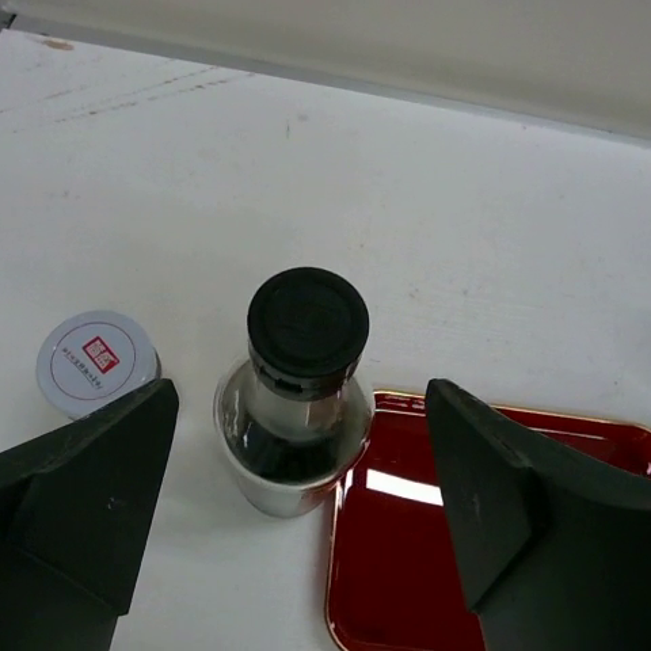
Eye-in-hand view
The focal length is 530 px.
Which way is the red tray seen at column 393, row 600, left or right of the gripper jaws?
Right
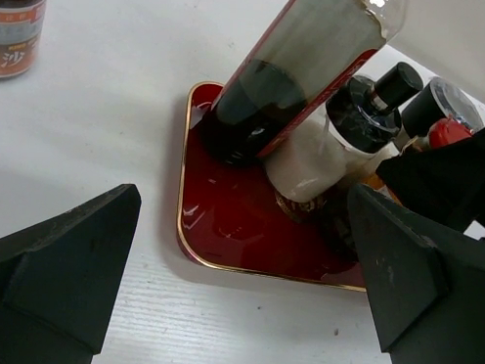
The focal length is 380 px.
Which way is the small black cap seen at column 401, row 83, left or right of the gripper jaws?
Right
